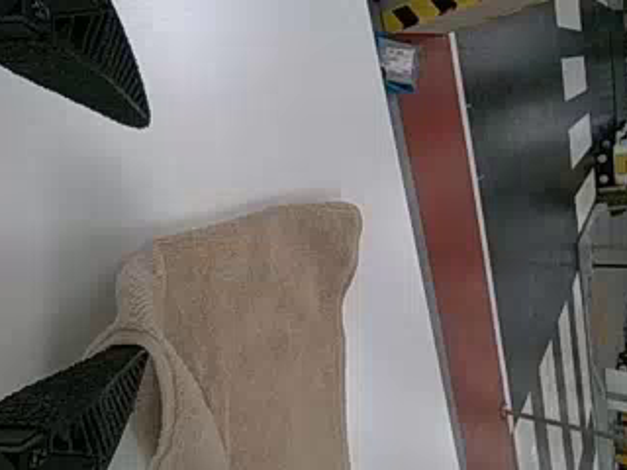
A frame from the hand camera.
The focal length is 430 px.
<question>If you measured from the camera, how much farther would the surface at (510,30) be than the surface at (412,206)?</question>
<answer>1.53m</answer>
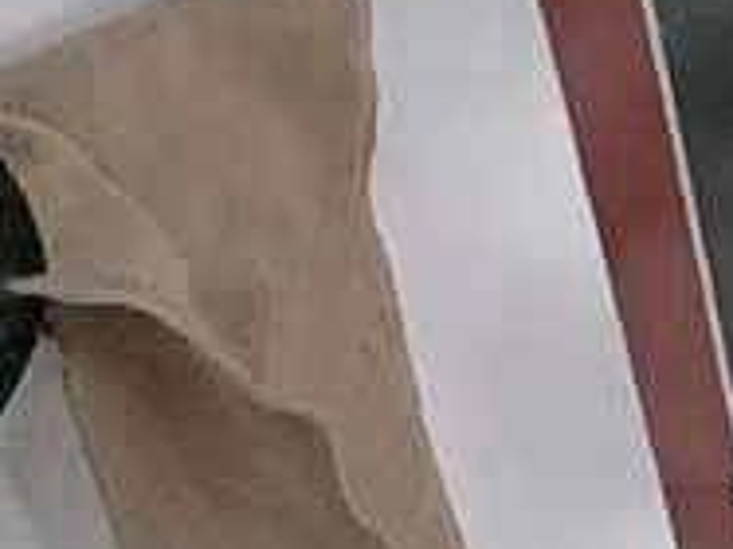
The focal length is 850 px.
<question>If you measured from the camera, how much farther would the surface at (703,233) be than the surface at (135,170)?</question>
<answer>2.94m</answer>
